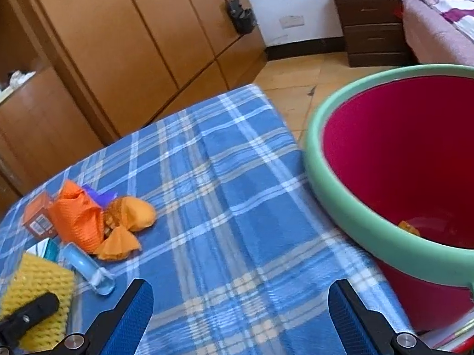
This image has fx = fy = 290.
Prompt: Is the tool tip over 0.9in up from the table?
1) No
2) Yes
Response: 2

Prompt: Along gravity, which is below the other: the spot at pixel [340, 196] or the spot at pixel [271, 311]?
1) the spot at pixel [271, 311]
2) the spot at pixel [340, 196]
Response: 1

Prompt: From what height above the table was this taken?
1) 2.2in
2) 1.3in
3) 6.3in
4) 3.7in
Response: 3

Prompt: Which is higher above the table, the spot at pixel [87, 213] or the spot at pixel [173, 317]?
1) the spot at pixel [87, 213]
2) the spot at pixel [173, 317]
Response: 1

